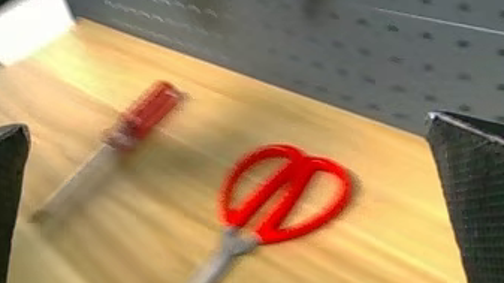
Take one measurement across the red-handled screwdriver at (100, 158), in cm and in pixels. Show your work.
Physical span ≈ 16.8 cm
Opposite edges: (39, 220), (172, 86)
Span in the image = √((172 - 39)² + (220 - 86)²) = 189 px
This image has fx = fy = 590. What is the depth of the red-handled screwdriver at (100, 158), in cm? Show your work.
Distance from the camera = focal length × physical span / span in the image = 590 × 16.8 / 189 = 52.4 cm
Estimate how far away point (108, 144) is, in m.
0.514
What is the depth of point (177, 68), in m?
0.605
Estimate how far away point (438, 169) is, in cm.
10.1
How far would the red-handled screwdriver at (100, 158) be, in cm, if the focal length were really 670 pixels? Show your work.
Distance from the camera = focal length × physical span / span in the image = 670 × 16.8 / 189 = 59.6 cm
